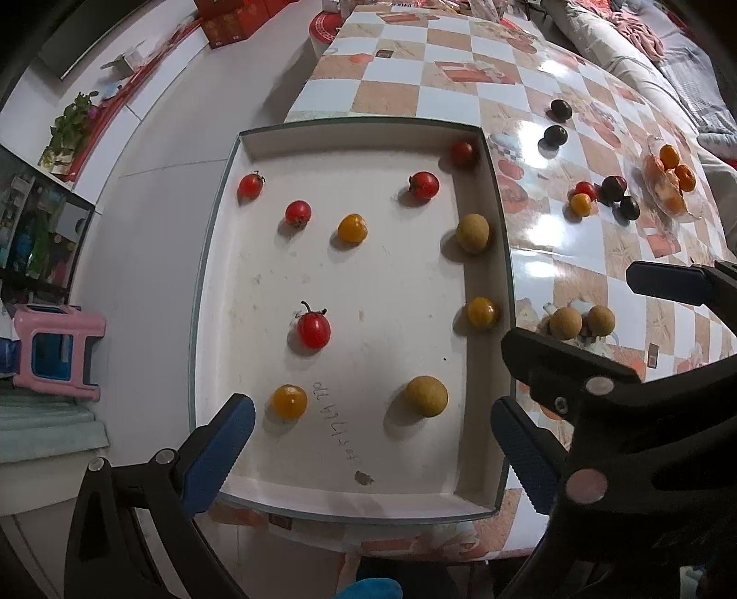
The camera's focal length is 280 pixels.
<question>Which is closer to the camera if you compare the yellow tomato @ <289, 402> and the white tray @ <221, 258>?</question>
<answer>yellow tomato</answer>
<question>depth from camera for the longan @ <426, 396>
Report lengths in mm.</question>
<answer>161</answer>
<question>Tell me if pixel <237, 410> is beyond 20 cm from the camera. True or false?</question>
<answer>False.</answer>
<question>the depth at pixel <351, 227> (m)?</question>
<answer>0.189</answer>
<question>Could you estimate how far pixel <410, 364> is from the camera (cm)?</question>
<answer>18.6</answer>
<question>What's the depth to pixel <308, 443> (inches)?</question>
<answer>7.1</answer>
